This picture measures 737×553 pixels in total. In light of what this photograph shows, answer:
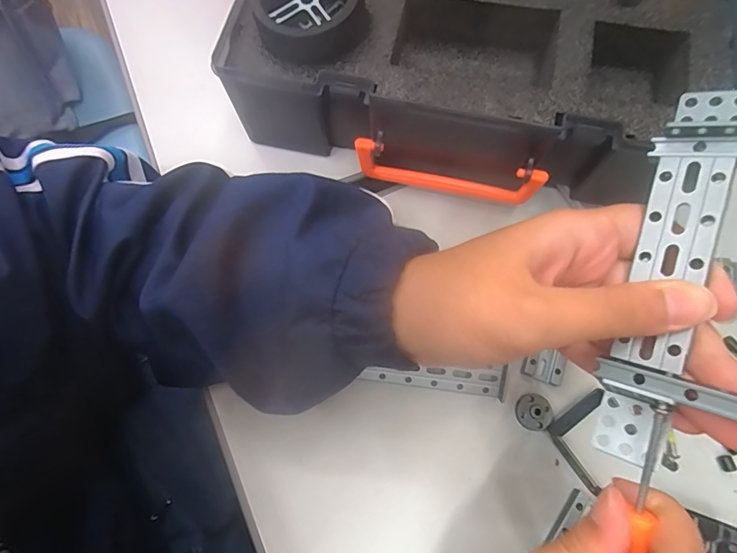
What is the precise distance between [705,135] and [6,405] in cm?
33.1

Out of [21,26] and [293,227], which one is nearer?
[293,227]

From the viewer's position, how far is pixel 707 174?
15.8cm

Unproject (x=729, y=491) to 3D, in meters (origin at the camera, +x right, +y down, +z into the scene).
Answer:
(0.215, 0.129, 0.258)

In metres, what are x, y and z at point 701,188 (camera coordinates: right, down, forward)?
(0.122, -0.032, 0.158)

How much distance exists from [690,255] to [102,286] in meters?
0.26

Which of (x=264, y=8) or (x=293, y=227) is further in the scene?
(x=264, y=8)

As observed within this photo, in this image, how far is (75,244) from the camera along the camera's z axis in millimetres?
221

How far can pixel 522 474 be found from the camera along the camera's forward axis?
10.12 inches

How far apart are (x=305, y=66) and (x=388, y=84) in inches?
2.06

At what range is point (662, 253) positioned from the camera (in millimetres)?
162

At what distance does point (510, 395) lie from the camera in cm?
27.1

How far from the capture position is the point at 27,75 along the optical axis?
0.53m

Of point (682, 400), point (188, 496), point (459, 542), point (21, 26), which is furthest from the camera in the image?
point (21, 26)

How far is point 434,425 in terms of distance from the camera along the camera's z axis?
26.3 cm

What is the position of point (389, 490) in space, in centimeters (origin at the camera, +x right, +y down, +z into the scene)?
(1.2, 12.6, 25.4)

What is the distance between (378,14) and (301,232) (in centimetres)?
16.5

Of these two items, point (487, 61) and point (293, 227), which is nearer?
point (293, 227)

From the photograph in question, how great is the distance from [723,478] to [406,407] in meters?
0.20

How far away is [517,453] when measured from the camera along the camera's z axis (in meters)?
0.26

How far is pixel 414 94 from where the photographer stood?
0.25 m

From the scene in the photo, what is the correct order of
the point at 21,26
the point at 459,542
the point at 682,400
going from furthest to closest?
the point at 21,26, the point at 459,542, the point at 682,400

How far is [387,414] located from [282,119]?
0.666 feet
